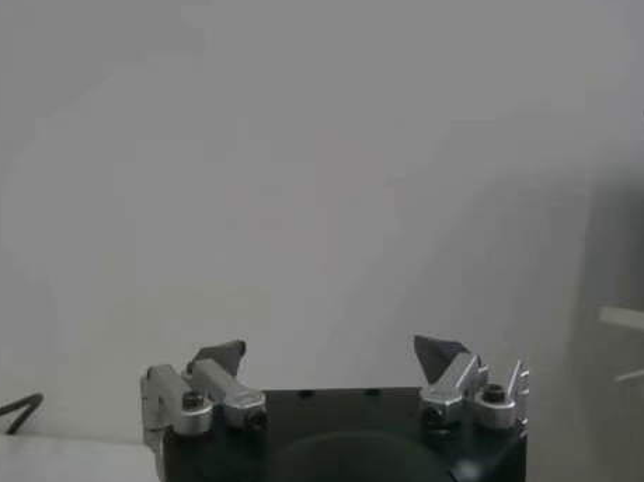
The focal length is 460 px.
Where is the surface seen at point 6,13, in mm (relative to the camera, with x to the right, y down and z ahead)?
(-324, -234, 472)

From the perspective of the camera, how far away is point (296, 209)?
1.711ft

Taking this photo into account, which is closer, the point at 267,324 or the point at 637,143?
the point at 267,324

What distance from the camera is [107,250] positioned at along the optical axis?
48.4 cm

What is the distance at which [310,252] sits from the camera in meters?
0.52

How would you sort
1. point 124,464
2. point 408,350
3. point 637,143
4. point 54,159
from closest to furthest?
point 124,464 → point 54,159 → point 408,350 → point 637,143

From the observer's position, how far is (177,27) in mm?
502

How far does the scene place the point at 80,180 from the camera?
1.579 ft

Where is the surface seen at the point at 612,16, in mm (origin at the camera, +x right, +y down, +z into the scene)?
(386, -299, 615)

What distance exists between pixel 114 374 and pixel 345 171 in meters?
0.34

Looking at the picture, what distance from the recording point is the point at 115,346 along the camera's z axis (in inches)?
19.01

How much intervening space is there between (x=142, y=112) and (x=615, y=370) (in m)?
0.66

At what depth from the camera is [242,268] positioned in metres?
0.51

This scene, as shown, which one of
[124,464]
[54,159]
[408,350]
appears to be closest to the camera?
[124,464]

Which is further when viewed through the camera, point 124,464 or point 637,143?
point 637,143

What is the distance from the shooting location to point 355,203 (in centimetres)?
53.5

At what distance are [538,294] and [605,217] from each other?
0.14 m

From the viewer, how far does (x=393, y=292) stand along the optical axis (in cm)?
54.0

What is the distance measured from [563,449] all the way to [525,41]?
0.52m

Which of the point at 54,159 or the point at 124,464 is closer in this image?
the point at 124,464

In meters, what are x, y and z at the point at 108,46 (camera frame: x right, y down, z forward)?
(-0.226, -0.206, 0.489)

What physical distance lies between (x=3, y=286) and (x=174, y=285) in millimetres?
169

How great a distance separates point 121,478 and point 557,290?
530 millimetres
